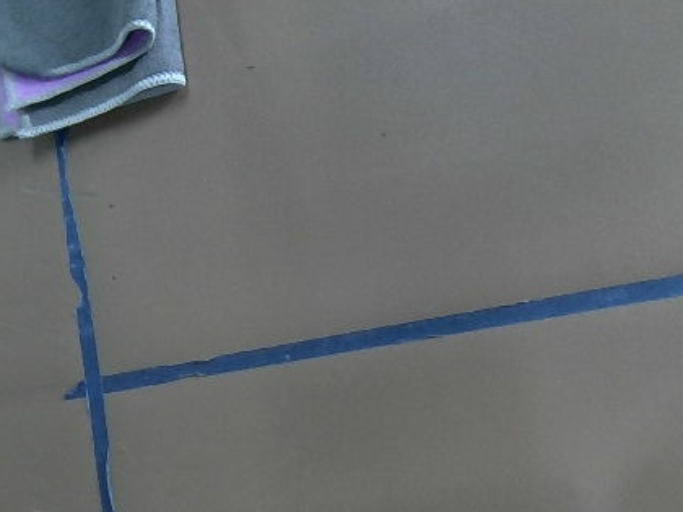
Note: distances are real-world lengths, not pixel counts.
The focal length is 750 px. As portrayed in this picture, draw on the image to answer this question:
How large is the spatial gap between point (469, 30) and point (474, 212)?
93 mm

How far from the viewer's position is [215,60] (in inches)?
16.57

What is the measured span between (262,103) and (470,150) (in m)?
0.12

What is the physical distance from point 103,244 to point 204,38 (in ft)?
0.42

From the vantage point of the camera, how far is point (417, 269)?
382 millimetres

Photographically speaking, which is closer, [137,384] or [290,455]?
[290,455]

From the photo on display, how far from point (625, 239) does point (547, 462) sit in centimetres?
11.4

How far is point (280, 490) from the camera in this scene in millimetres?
387

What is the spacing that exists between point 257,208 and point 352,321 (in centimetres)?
8.0

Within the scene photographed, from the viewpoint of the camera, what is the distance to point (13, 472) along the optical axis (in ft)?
1.40

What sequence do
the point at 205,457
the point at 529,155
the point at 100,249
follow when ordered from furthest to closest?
1. the point at 100,249
2. the point at 205,457
3. the point at 529,155

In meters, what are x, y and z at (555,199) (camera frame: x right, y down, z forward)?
(0.105, -0.028, 0.369)

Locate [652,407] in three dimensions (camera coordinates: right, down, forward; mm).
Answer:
(147, 71, 348)

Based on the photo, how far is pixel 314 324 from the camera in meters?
0.39

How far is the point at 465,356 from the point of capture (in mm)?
372

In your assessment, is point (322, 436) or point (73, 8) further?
point (73, 8)

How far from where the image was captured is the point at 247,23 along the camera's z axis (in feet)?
1.37

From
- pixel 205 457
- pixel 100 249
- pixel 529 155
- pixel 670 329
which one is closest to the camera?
pixel 670 329

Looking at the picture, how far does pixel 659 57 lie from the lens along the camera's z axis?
365mm

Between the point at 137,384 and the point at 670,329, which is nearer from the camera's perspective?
the point at 670,329

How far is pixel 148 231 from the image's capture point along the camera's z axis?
421 mm

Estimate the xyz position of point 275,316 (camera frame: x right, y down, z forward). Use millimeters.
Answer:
(-35, 32, 398)

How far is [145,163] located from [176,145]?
2.1 cm
